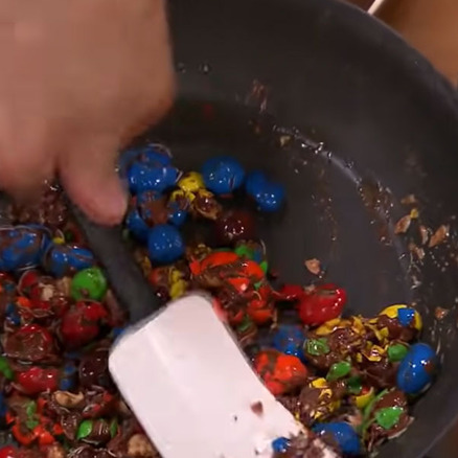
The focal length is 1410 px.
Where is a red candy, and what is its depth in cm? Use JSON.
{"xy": [279, 371], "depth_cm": 43.7}
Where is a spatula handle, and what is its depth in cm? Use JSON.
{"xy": [119, 268], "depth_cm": 44.2}
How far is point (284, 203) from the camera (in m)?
0.470
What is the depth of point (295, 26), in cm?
46.1
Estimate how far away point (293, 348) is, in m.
0.441
